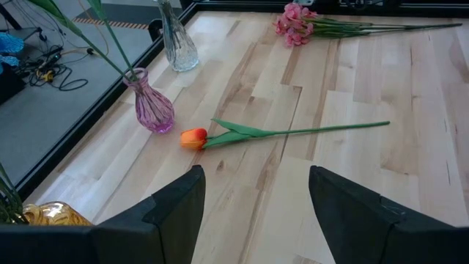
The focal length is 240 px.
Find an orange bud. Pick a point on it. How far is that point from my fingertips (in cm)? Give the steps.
Where the fingertips would meet: pixel (258, 175), depth ≈ 11.0 cm
Orange bud: pixel (193, 136), depth ≈ 36.7 cm
Forward = object depth - fingertip depth = 36.7 - 11.0 = 25.7 cm
Right of the fingertips ≈ -7.7 cm
Down from the fingertips ≈ -1.5 cm
Straight-line distance = √(forward² + right² + down²) = √(25.7² + (-7.7)² + (-1.5)²) = 26.9 cm
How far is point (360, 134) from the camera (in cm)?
35.8
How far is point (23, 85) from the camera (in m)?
2.147
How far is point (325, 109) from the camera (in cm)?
39.8
